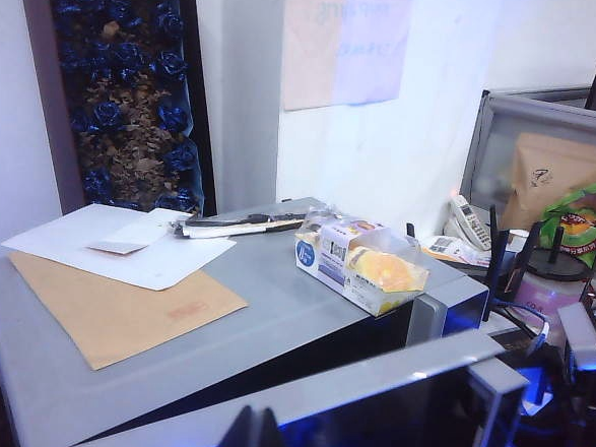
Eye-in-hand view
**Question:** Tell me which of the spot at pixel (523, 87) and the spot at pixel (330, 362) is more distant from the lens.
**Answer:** spot at pixel (523, 87)

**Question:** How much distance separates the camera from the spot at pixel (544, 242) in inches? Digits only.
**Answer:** 39.3

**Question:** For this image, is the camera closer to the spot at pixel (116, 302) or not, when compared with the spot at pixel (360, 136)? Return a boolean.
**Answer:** True

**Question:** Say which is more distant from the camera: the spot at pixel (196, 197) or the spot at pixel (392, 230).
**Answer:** spot at pixel (196, 197)

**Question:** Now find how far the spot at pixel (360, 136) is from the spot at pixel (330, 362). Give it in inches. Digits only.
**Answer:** 22.5

